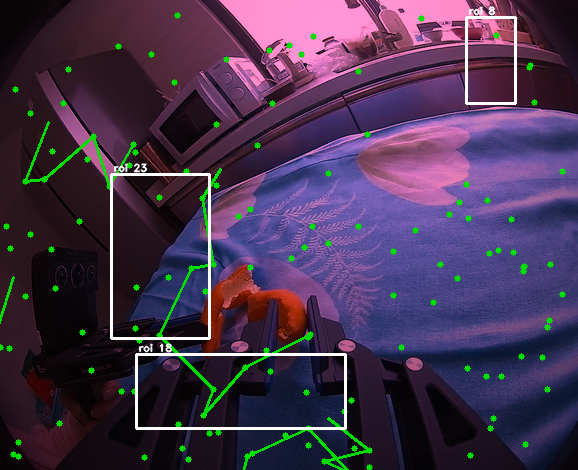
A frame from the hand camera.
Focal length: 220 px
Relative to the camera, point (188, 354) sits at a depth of 7.4 inches.
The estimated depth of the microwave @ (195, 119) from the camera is 26.3 inches.
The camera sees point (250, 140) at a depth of 21.5 inches.
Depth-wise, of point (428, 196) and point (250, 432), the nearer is point (250, 432).
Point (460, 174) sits 5.7 inches from the camera.
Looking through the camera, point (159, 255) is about 32.4 inches away.
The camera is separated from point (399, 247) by 5.6 inches.
